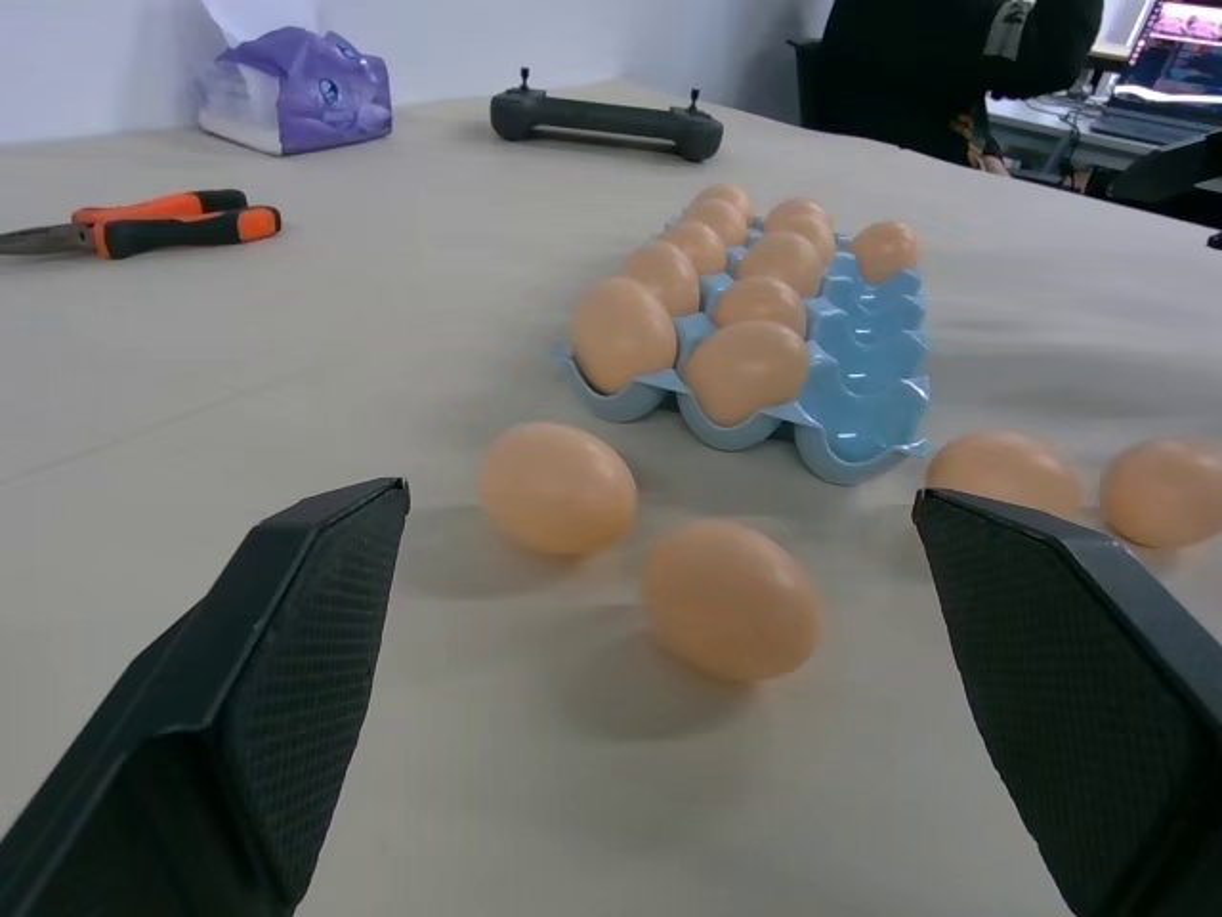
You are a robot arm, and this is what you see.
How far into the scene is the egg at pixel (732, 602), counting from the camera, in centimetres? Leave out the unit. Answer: 17.4
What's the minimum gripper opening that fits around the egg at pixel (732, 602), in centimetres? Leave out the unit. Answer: 4.2
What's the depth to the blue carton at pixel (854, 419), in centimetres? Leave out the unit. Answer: 27.7
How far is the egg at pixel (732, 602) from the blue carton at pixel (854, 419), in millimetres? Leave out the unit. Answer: 129
